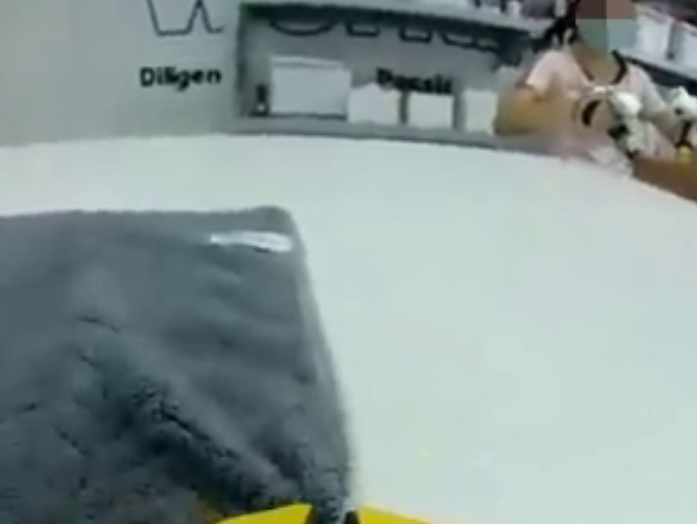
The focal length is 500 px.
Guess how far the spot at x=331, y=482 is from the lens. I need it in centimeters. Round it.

13 centimeters

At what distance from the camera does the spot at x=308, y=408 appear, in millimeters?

163 millimeters

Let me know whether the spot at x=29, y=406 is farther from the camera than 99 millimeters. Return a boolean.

True

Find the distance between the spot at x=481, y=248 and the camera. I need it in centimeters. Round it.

38 centimeters

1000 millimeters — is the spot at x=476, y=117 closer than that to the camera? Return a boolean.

False

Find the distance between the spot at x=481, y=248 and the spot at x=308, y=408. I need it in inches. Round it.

10 inches

